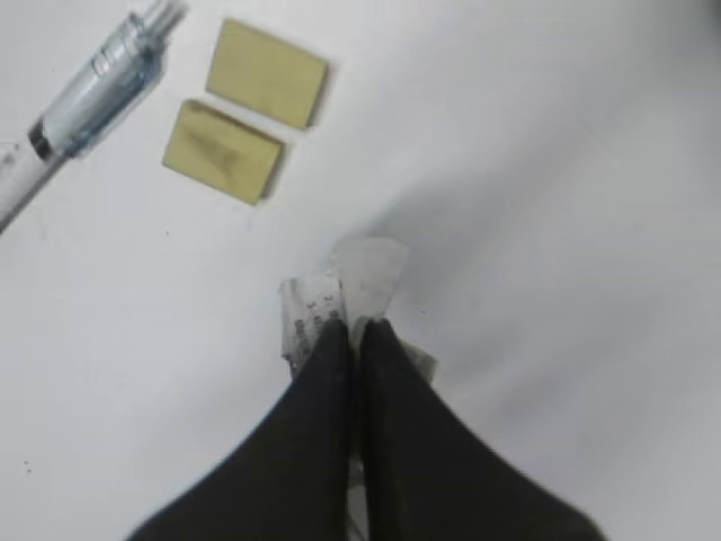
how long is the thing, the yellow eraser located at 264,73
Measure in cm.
3.1 cm.
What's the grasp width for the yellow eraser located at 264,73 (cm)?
Something like 2.1 cm.
